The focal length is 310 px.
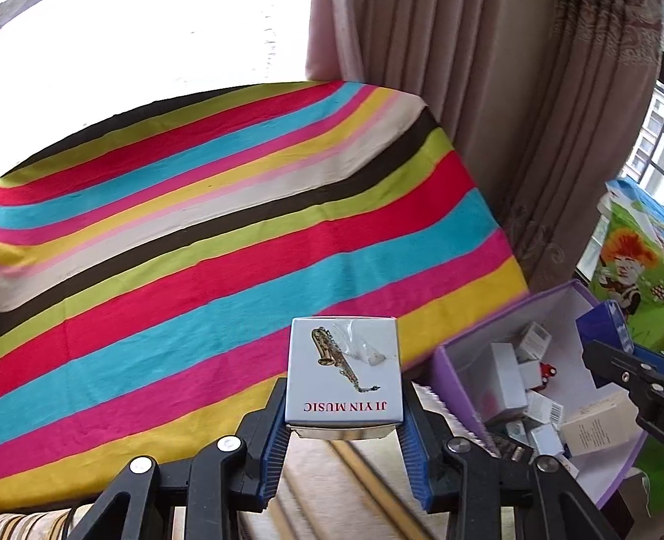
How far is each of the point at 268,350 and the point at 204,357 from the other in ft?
0.197

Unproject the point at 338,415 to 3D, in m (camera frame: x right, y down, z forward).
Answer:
(0.002, 0.045, 0.089)

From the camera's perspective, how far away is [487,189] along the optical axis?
2.883ft

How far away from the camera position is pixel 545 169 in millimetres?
730

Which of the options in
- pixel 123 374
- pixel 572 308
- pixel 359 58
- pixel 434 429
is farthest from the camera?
pixel 359 58

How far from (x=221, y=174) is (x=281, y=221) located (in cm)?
18.3

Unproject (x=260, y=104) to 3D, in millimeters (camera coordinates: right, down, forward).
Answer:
(-152, -352, 574)

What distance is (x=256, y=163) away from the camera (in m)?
0.507

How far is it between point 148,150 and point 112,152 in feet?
0.264

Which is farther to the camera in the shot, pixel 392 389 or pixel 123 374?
pixel 123 374

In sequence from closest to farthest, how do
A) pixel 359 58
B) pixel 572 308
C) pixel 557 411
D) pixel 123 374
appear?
pixel 123 374, pixel 557 411, pixel 572 308, pixel 359 58

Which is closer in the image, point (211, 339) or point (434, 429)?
point (434, 429)

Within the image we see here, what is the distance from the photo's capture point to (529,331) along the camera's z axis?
36.9cm

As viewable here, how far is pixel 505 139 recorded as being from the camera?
76.0 centimetres

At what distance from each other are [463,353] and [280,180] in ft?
1.213

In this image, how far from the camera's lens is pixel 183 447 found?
194 millimetres

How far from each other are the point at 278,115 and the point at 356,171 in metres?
0.238

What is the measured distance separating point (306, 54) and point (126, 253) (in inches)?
21.92

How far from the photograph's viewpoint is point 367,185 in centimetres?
46.7

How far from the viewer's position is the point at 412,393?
96 millimetres

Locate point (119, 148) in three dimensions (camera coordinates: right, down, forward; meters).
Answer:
(-0.419, -0.255, 0.471)

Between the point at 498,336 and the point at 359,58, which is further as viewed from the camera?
the point at 359,58

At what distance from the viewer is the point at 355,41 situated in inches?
19.05
